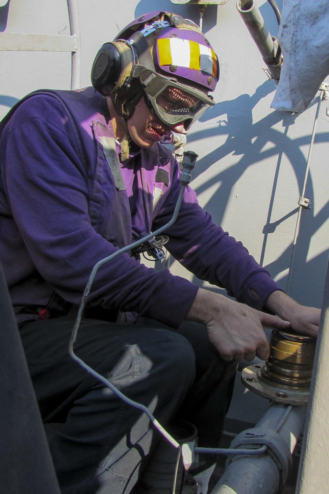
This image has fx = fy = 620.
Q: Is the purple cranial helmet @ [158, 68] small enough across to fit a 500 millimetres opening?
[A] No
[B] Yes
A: [B]
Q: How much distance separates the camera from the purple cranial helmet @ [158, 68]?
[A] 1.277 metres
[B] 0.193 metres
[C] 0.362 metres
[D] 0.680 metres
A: [A]
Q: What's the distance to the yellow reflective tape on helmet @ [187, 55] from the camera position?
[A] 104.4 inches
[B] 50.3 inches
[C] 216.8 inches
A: [B]
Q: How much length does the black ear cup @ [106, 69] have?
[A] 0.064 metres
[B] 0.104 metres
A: [B]
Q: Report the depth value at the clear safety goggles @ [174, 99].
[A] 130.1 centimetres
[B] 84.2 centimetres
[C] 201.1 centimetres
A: [A]
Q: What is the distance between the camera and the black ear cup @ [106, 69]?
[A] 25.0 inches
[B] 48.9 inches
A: [B]
